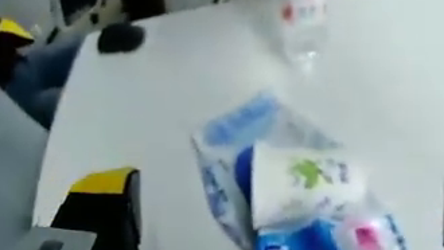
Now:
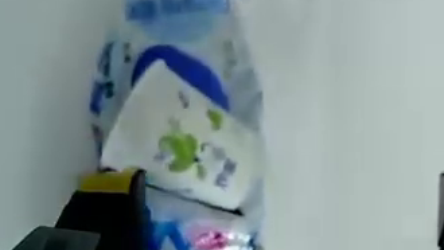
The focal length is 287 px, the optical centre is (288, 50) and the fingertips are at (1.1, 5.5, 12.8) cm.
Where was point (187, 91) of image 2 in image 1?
[288, 149]
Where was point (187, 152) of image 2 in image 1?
[311, 170]
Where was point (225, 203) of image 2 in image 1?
[354, 195]
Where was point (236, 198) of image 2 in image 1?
[360, 186]
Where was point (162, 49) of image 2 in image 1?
[249, 148]
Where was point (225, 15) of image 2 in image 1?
[278, 110]
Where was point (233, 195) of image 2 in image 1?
[357, 185]
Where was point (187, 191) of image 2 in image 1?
[325, 202]
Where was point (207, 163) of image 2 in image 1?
[328, 170]
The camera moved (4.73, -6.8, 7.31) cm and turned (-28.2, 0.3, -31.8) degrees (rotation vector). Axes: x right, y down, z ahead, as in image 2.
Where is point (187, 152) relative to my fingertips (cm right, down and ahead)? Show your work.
Match in image 1: (311, 170)
Lens distortion: large, but it has little effect on this depth
Without the rotation = (311, 170) rotated by (28.2, -0.3, 31.8) degrees = (283, 23)
Disparity in y = 23 − 152 = -129 px
Pixels from centre = 23 − 50 = -27 px
Depth = (focal length × move down − pixels from centre × move ahead) / disparity = (287 × (-6.8) − (-27) × 7.31) / (-129) = (-1951.6 − (-197.37)) / (-129) = -1754.23 / (-129) = 13.6 cm
Right of the camera ≈ -5.3 cm
Down from the camera ≈ 5.3 cm
From the fingertips = (right, down, depth) − fingertips = (-5.3, 5.3, 13.6) − (1.1, 5.5, 12.8) = (-6.4, -0.2, 0.8) cm
Would closing now pinch that exact spot? no
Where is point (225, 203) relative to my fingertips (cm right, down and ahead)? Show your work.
Match in image 1: (354, 195)
Lens distortion: large, but it has little effect on this depth
Without the rotation = (354, 195) rotated by (28.2, -0.3, 31.8) degrees = (305, 60)
Disparity in y = 60 − 203 = -143 px
Pixels from centre = 60 − 50 = 10 px
Depth = (focal length × move down − pixels from centre × move ahead) / disparity = (287 × (-6.8) − 10 × 7.31) / (-143) = (-1951.6 − 73.1) / (-143) = -2024.7 / (-143) = 14.2 cm
Right of the camera ≈ -3.5 cm
Down from the camera ≈ 8.7 cm
From the fingertips = (right, down, depth) − fingertips = (-3.5, 8.7, 14.2) − (1.1, 5.5, 12.8) = (-4.6, 3.2, 1.4) cm
Would closing now pinch that exact spot? no
